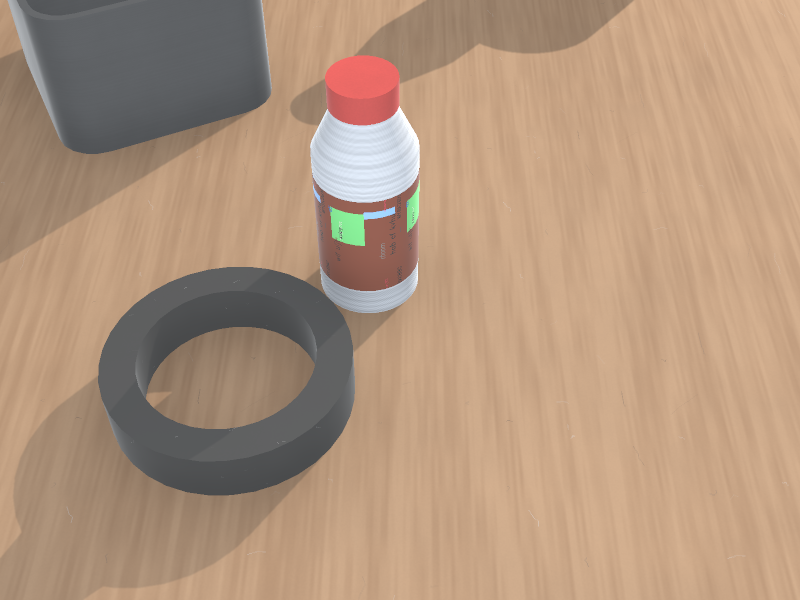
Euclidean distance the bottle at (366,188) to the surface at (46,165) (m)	0.222
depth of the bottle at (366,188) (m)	0.435
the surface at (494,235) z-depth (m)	0.526
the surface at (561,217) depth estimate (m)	0.535
